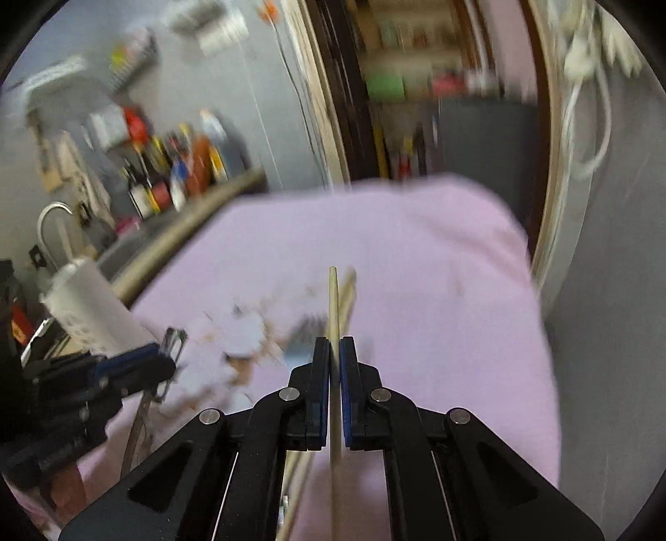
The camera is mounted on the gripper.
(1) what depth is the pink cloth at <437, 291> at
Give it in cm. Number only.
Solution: 20.7
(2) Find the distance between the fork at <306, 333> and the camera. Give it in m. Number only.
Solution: 0.210
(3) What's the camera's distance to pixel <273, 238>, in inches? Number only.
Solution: 13.6
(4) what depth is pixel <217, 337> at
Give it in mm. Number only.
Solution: 225
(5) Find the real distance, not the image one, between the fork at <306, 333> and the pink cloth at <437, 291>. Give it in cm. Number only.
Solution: 11.7
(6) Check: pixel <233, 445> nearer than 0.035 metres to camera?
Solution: Nope.
